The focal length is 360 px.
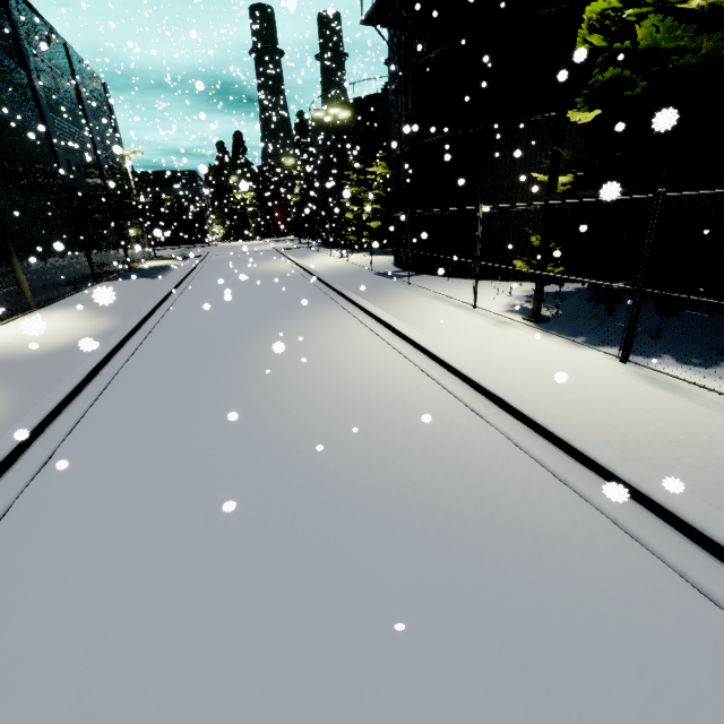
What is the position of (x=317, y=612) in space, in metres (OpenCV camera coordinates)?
(-0.38, 2.16, 3.12)

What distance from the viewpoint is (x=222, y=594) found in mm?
3320

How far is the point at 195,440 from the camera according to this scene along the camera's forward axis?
571 centimetres

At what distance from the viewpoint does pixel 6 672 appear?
2811 mm

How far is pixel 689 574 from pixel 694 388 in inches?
169

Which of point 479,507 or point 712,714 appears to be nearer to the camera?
point 712,714

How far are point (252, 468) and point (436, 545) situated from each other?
2626 mm

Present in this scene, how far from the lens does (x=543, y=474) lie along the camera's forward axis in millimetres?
4535

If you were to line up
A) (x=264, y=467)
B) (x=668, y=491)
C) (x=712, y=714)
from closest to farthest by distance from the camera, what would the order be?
(x=712, y=714) < (x=668, y=491) < (x=264, y=467)

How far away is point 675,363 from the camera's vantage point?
279 inches

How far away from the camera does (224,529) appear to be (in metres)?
4.00

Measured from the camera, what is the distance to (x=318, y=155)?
35.9 meters

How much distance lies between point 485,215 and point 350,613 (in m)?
15.9

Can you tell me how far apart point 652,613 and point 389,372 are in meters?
5.43

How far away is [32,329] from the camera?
56.6 inches

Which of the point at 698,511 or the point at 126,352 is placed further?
the point at 126,352

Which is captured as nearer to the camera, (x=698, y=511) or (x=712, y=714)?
(x=712, y=714)

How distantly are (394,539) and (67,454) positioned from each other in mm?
5219

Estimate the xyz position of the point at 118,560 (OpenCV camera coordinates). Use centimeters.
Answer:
(-250, 204, 372)

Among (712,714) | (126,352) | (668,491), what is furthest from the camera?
(126,352)

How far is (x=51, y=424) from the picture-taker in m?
6.31

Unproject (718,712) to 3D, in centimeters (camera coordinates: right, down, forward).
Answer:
(233, 229, 237)

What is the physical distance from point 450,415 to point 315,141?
38.3 m
